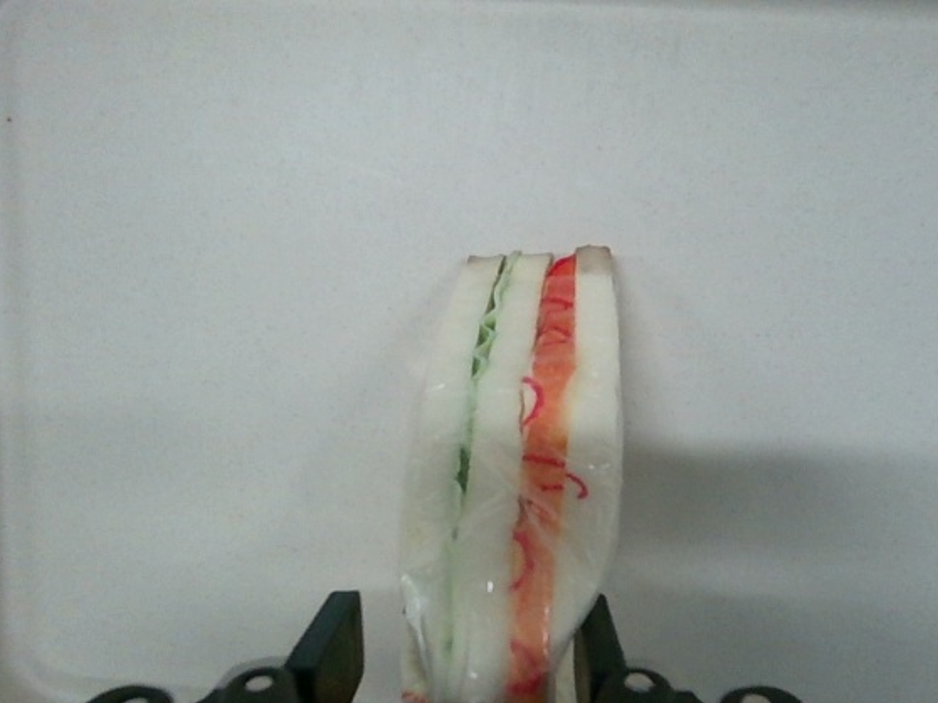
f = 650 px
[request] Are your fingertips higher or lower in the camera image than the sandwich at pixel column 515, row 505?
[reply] The fingertips are lower in the camera image.
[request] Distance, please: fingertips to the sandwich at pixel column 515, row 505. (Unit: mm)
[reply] From the end effector fingertips to the sandwich at pixel column 515, row 505 it is 44 millimetres.
